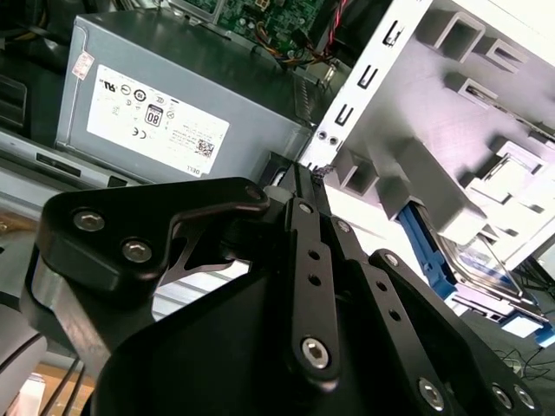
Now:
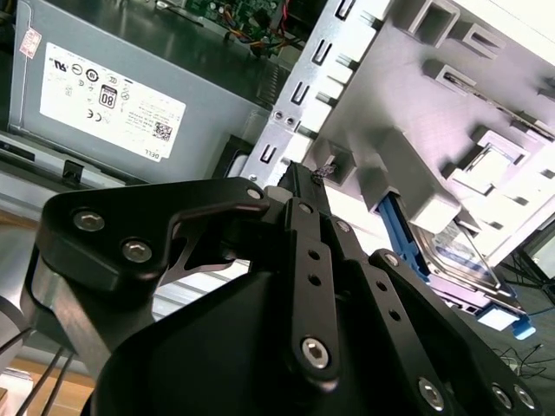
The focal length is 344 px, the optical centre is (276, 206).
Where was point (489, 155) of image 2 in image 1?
[507, 165]
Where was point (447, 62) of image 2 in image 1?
[470, 76]
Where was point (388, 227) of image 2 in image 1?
[411, 236]
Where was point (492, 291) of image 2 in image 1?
[515, 299]
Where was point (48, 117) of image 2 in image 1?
[94, 135]
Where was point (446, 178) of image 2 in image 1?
[464, 187]
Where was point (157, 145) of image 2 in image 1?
[198, 161]
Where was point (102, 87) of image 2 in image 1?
[149, 106]
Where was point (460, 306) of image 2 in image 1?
[485, 314]
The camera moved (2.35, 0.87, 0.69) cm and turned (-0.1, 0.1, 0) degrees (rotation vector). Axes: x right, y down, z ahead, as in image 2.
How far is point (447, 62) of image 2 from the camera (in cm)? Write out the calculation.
Same point in image 1: (470, 76)
Lens distortion: small
Without the rotation = (470, 76) rotated by (0.1, -0.1, 0) degrees = (469, 75)
Parallax in x = 469 - 447 = 22 px
Pixels from centre = 469 - 276 = 193 px
Depth = (focal length * move right - pixels from centre * move ahead) / parallax = (344 * 2.35 - 193 * 0.69) / 22 = (808.4 - 133.17) / 22 = 675.23 / 22 = 30.7 cm
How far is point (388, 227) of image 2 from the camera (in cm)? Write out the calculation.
Same point in image 1: (411, 236)
Lens distortion: small
Without the rotation = (411, 236) rotated by (0.1, -0.1, 0) degrees = (410, 235)
Parallax in x = 410 - 388 = 22 px
Pixels from centre = 410 - 276 = 134 px
Depth = (focal length * move right - pixels from centre * move ahead) / parallax = (344 * 2.35 - 134 * 0.69) / 22 = (808.4 - 92.46) / 22 = 715.94 / 22 = 32.5 cm
